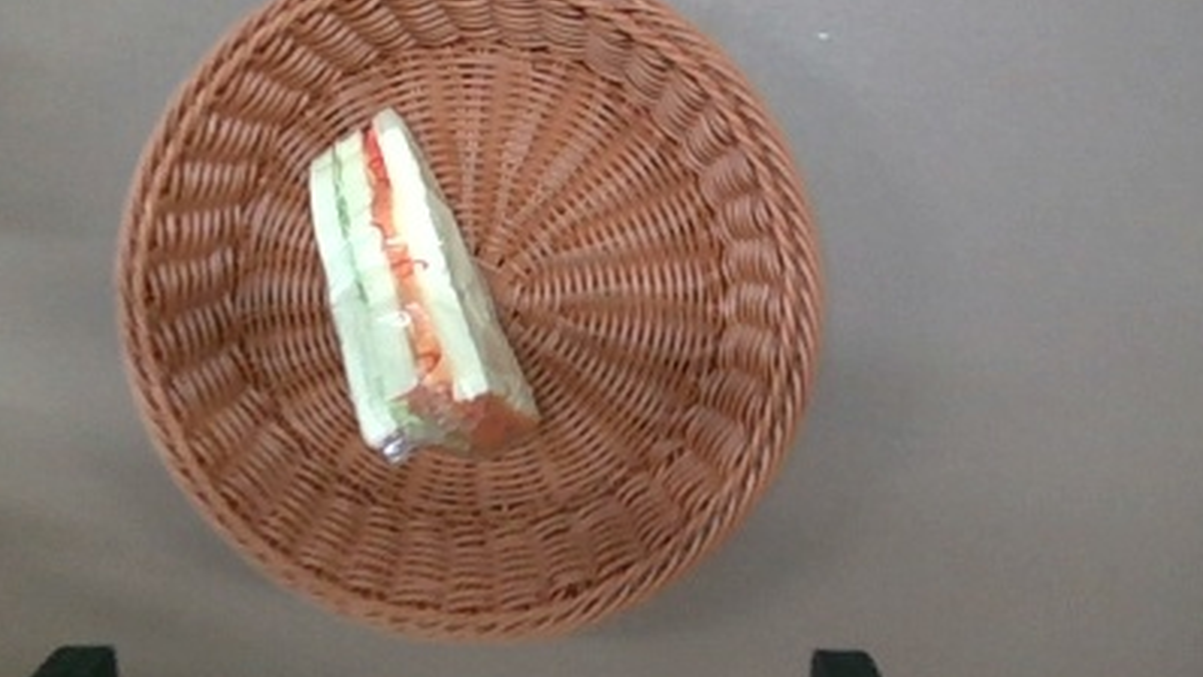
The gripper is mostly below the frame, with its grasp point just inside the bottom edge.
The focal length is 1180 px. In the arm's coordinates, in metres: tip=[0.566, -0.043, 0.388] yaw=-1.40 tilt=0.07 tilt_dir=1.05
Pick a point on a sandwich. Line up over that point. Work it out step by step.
Sandwich: pixel (436, 379)
Where the gripper would land: (573, 307)
Offset right in the picture ≈ -0.046 m
Offset up in the picture ≈ -0.012 m
Picture right, in the arm's axes = (cos(yaw), sin(yaw)) = (cos(-1.40), sin(-1.40)) = (0.170, -0.985)
Picture up, in the arm's axes = (-sin(yaw), cos(yaw)) = (0.985, 0.170)
Move = offset right × picture right + offset up × picture up = -0.046 × (0.170, -0.985) + (-0.012) × (0.985, 0.170) = (-0.020, 0.043) m
Target = tip + move = (0.566, -0.043) + (-0.020, 0.043) = (0.546, 0.000) m
Distance to move = √((-0.020)² + 0.043²) = 0.047 m
Lined up already (within 0.02 m)? 0.047 ≥ 0.02, so no
